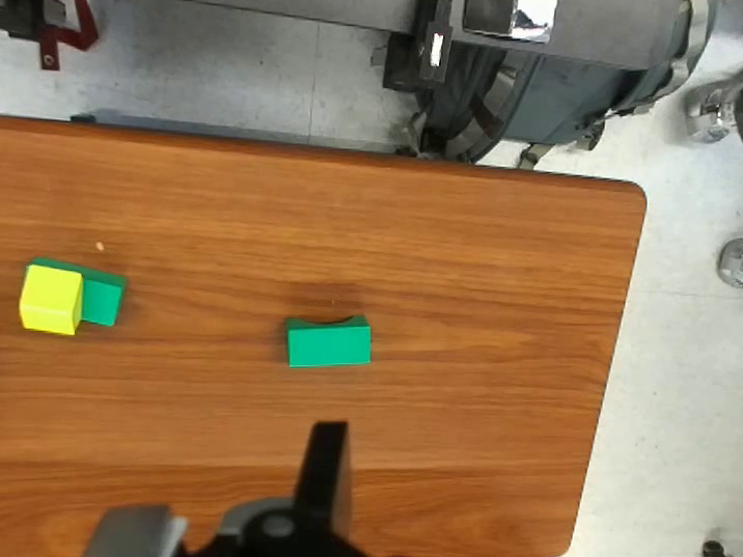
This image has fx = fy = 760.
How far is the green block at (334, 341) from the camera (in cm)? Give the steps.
Real size ≈ 5.8 cm
Endpoints: (288, 343), (371, 340)
Apparent size = √((371 - 288)² + (343 - 340)²) = 83 px
Distance = focal length × real size / apparent size = 760 × 5.8 / 83 = 53.1 cm
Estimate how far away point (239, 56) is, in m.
1.14
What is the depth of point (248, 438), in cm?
58.9
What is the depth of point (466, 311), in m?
0.58
